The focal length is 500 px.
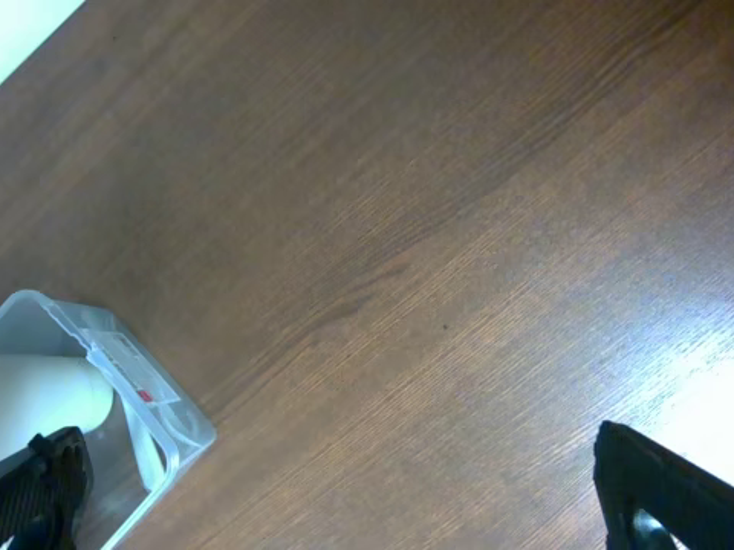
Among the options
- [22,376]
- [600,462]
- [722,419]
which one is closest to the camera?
[600,462]

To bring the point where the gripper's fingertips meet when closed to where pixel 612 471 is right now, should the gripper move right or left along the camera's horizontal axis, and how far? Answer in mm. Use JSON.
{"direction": "right", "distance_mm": 52}

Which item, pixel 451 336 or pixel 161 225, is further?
pixel 161 225

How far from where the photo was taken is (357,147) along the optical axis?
433mm

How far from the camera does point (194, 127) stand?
45.3 centimetres

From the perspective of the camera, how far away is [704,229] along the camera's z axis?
39.4 centimetres

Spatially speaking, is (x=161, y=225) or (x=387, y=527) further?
(x=161, y=225)

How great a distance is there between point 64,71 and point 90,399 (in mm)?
330

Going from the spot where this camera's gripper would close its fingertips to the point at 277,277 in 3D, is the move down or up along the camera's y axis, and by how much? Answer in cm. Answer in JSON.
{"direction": "up", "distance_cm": 3.3}

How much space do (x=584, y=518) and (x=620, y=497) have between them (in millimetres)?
347

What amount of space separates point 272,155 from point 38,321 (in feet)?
0.787

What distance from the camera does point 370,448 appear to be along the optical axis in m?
0.406

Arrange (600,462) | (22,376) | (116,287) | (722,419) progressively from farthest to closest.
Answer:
1. (116,287)
2. (722,419)
3. (22,376)
4. (600,462)

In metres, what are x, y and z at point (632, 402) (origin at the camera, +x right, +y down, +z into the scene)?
(0.199, 0.096, 0.387)

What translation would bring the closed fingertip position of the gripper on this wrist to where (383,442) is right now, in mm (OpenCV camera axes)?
(20, 101, 310)

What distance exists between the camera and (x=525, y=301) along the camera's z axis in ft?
1.325

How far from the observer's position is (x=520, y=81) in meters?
0.422

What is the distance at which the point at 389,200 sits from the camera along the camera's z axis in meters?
0.425

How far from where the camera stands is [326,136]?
437 mm

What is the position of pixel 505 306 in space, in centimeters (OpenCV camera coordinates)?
(10.9, 2.5, 40.5)

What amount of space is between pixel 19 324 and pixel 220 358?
0.524 feet

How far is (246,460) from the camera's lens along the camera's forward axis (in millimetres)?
416

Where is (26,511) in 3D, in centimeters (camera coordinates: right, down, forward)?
(-5.3, 3.7, 7.4)

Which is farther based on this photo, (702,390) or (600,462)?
(702,390)

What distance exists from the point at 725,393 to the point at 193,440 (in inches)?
15.52

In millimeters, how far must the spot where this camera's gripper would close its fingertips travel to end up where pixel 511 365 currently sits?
330

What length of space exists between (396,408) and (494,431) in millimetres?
78
